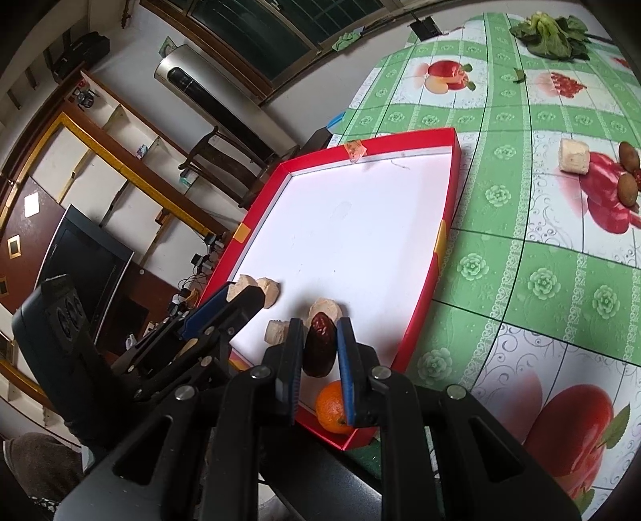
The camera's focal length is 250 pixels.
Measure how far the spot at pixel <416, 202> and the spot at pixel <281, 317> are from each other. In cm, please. 15.7 centimeters
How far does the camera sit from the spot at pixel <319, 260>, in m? 0.229 meters
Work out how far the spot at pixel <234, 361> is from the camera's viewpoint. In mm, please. 200 millimeters
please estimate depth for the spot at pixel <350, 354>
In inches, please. 3.6 inches
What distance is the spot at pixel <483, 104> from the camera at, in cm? 20.2 centimeters
